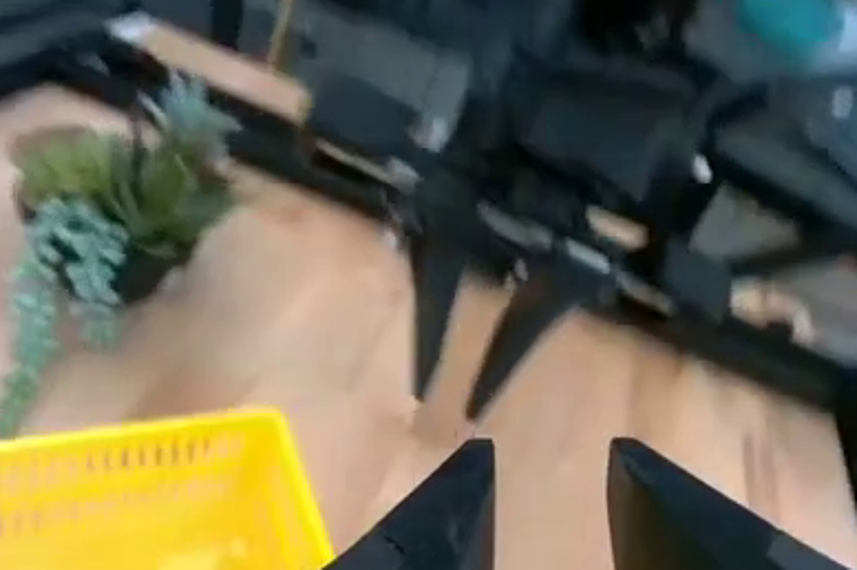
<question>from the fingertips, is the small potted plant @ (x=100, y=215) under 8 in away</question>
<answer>no</answer>
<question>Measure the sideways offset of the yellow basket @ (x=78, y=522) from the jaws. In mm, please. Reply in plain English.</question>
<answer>Centering the tool tip on the yellow basket @ (x=78, y=522) calls for a sideways translation of 197 mm left.</answer>
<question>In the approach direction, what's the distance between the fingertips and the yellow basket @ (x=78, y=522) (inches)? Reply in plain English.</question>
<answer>The approach depth from the fingertips to the yellow basket @ (x=78, y=522) is about 7.2 in.</answer>
